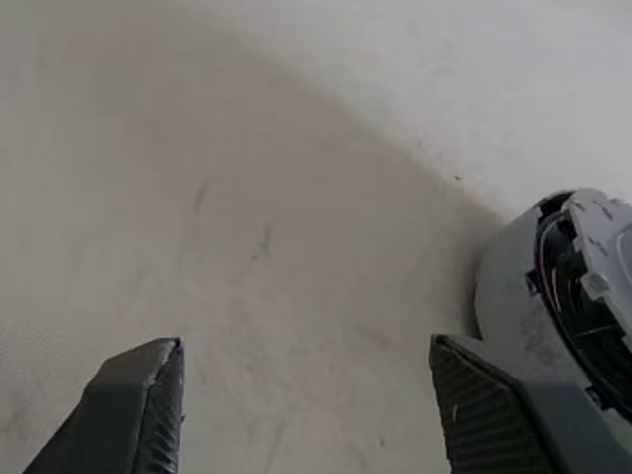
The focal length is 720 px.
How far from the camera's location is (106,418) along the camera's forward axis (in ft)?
0.24

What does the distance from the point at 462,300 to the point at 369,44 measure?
0.392 feet

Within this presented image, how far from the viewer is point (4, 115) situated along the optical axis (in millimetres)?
175

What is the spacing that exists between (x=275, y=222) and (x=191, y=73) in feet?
0.19

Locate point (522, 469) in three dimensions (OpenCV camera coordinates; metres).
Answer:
(0.021, 0.024, 0.074)

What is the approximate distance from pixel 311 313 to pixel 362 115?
0.328 ft

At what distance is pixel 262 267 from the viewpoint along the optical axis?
198mm

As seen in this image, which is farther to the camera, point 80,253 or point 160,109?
point 160,109

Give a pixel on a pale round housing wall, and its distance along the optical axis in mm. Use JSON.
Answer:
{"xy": [502, 293], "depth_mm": 235}

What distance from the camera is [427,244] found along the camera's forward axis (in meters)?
0.25

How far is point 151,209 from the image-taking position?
18.6 cm

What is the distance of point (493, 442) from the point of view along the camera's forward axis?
0.08 meters

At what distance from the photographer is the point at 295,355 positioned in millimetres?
186

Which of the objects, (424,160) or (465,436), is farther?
(424,160)

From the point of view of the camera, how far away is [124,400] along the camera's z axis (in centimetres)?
7.6

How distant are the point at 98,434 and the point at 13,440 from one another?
0.241ft

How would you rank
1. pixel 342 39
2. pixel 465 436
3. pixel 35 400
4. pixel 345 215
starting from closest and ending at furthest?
1. pixel 465 436
2. pixel 35 400
3. pixel 345 215
4. pixel 342 39

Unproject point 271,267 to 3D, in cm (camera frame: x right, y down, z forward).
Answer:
(-1.3, 0.9, 19.9)
